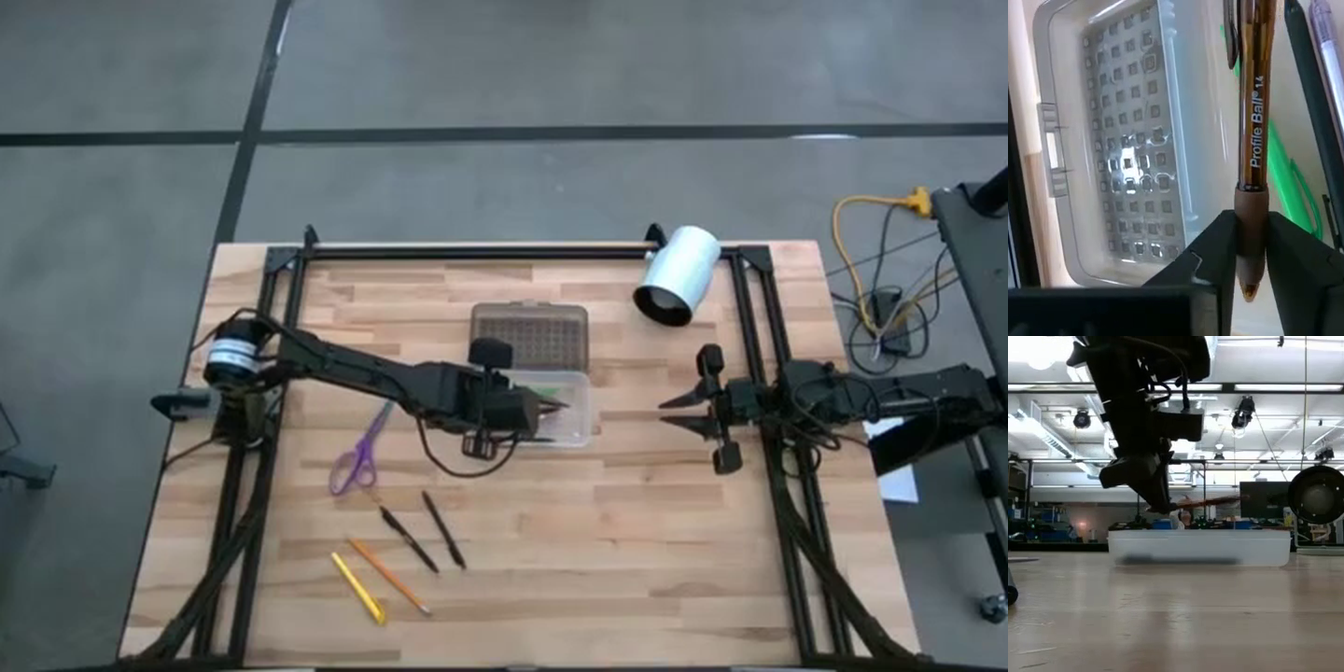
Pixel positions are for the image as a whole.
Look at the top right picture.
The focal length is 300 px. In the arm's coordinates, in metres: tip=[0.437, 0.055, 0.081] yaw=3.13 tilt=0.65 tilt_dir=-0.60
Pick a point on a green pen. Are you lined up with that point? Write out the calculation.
Green pen: pixel (1300, 190)
Where the gripper would land if lowered vertically: (1294, 208)
Gap right in the image ≈ 0.002 m
Gap up in the image ≈ 0.008 m
Image right, in the arm's axes = (cos(yaw), sin(yaw)) = (cos(3.13), sin(3.13)) = (-1.000, 0.012)
Image up, in the arm's axes = (-sin(yaw), cos(yaw)) = (-0.012, -1.000)
Move = gap right · image right + gap up · image up = 0.002 · (-1.000, 0.012) + 0.008 · (-0.012, -1.000) = (-0.002, -0.008) m
Goal = tip + move = (0.437, 0.055) + (-0.002, -0.008) = (0.435, 0.047) m
Distance to move = √((-0.002)² + (-0.008)²) = 0.008 m
Lined up (within 0.02 m)? 0.008 < 0.02, so yes
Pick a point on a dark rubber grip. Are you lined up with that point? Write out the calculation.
Dark rubber grip: pixel (1250, 202)
Where the gripper would land if lowered vertically: (1294, 208)
Gap right in the image ≈ 0.008 m (measured in the arm's xy plane; from this camera angle, the point appears left of the landing spot)
Gap up in the image ≈ 0.009 m
Image right, in the arm's axes = (cos(yaw), sin(yaw)) = (cos(3.13), sin(3.13)) = (-1.000, 0.012)
Image up, in the arm's axes = (-sin(yaw), cos(yaw)) = (-0.012, -1.000)
Move = gap right · image right + gap up · image up = 0.008 · (-1.000, 0.012) + 0.009 · (-0.012, -1.000) = (-0.008, -0.009) m
Goal = tip + move = (0.437, 0.055) + (-0.008, -0.009) = (0.429, 0.046) m
Distance to move = √((-0.008)² + (-0.009)²) = 0.012 m
Lined up (within 0.02 m)? 0.012 < 0.02, so yes
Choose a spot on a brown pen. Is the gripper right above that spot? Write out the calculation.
Brown pen: pixel (1255, 93)
Where the gripper would land if lowered vertically: (1294, 208)
Gap right in the image ≈ 0.012 m (measured in the arm's xy plane; from this camera angle, the point appears left of the landing spot)
Gap up in the image ≈ 0.041 m
Image right, in the arm's axes = (cos(yaw), sin(yaw)) = (cos(3.13), sin(3.13)) = (-1.000, 0.012)
Image up, in the arm's axes = (-sin(yaw), cos(yaw)) = (-0.012, -1.000)
Move = gap right · image right + gap up · image up = 0.012 · (-1.000, 0.012) + 0.041 · (-0.012, -1.000) = (-0.012, -0.041) m
Goal = tip + move = (0.437, 0.055) + (-0.012, -0.041) = (0.425, 0.014) m
Distance to move = √((-0.012)² + (-0.041)²) = 0.043 m
Lined up (within 0.02 m)? 0.043 ≥ 0.02, so no
